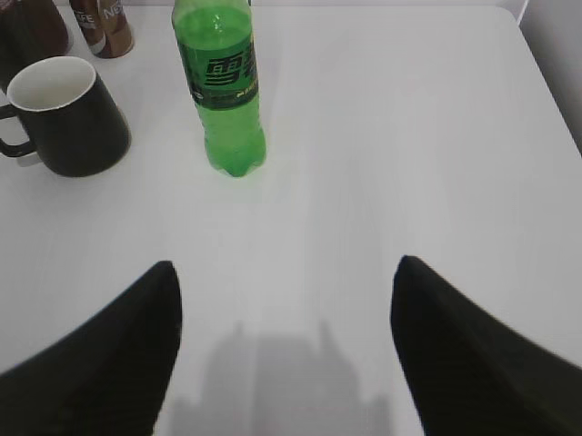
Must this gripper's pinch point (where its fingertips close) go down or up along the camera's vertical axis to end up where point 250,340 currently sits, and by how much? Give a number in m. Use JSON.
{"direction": "down", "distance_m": 0.080}

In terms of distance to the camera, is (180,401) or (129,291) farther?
(180,401)

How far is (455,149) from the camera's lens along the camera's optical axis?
0.447m

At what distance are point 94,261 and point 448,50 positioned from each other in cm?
45.6

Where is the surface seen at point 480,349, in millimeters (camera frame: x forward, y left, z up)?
(76, -32, -25)

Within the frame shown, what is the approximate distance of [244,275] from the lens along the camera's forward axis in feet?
1.222

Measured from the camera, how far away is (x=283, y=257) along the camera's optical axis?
38.1 centimetres

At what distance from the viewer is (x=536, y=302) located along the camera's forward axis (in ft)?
1.145

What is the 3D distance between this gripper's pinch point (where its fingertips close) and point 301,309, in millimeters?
239

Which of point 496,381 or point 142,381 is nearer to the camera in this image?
point 496,381

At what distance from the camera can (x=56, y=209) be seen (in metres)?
0.421

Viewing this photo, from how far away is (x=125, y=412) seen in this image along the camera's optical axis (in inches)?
3.32

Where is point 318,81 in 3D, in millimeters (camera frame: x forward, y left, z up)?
(519, -30, 140)

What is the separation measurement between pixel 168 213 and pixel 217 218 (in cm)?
4.7

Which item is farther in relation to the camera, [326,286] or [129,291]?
[326,286]

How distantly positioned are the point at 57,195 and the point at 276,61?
0.941 feet

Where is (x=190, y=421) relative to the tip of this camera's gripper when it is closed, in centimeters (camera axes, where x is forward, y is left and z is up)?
(18.7, 6.9, -12.5)

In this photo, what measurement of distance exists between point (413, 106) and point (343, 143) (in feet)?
0.312

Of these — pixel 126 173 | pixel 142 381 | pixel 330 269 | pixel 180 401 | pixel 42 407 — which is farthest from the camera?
pixel 126 173

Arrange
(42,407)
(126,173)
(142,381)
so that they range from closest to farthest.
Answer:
1. (42,407)
2. (142,381)
3. (126,173)

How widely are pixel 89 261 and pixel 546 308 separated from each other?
0.373m

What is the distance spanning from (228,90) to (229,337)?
7.59 inches

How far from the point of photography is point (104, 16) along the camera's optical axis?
1.707 ft

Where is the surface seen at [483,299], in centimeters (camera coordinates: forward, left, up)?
(35.3, -14.9, -7.7)

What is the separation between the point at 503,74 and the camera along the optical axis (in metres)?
0.512

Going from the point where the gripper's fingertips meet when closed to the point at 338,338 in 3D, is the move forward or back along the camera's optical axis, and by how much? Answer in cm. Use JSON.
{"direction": "forward", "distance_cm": 21.7}

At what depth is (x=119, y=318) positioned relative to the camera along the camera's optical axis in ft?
0.292
